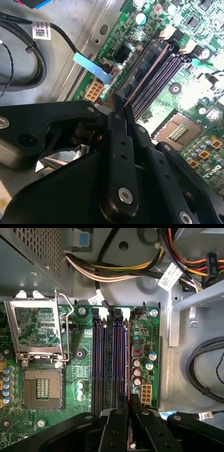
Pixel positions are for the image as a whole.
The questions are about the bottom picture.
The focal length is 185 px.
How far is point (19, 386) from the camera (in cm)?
18.8
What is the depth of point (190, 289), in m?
0.189
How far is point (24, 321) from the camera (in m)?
0.185
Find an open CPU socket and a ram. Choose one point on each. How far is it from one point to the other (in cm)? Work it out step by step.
Open CPU socket: at (42, 389), depth ≈ 18.9 cm
Ram: at (129, 363), depth ≈ 17.7 cm
Gap across the image ≈ 9.2 cm
Depth gap = 18.9 − 17.7 = 1.2 cm
Distance = √(gap across the image² + depth gap²) = √(9.2² + 1.2²) = 9.3 cm
